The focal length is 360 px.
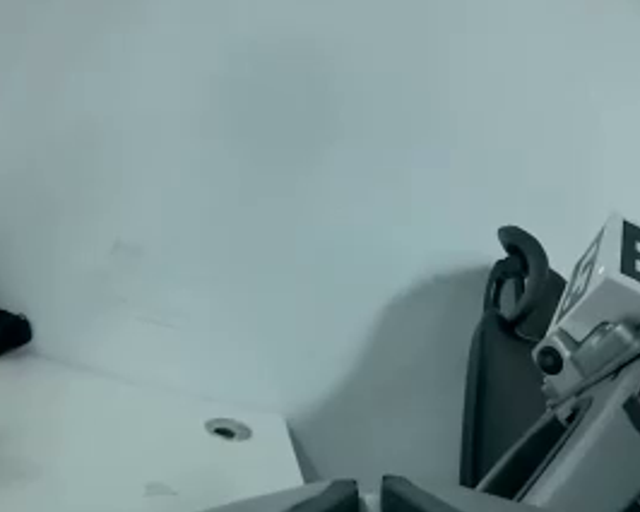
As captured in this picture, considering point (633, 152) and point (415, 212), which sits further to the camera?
point (633, 152)

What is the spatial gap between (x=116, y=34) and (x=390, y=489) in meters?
0.725

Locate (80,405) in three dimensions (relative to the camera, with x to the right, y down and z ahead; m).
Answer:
(-0.315, 0.182, 0.411)

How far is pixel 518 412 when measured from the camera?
37.7cm

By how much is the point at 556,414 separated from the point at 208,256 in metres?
0.523

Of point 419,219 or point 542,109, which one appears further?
point 542,109

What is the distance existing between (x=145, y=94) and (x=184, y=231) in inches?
9.13

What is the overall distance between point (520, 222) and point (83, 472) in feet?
2.752

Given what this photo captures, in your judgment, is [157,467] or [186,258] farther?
[186,258]

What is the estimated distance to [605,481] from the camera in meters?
0.086

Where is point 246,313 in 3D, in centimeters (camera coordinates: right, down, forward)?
(-12.0, 9.2, 58.6)

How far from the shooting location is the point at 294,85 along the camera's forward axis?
0.609 m

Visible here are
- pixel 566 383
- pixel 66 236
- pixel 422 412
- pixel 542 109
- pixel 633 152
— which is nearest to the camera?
pixel 566 383

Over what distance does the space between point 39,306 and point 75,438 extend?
27.4 cm

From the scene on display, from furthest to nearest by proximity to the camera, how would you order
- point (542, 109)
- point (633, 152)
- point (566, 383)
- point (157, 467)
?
point (633, 152) > point (542, 109) > point (157, 467) > point (566, 383)

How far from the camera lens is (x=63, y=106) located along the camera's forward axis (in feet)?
1.716

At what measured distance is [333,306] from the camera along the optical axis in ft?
2.028

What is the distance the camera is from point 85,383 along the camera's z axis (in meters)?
0.476

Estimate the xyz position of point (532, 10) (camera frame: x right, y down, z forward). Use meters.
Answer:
(0.502, -0.633, 0.736)

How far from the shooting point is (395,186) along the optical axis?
2.128 feet

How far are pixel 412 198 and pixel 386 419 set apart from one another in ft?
1.390

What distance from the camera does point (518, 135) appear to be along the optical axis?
0.716 meters

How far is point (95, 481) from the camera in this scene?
0.915 feet
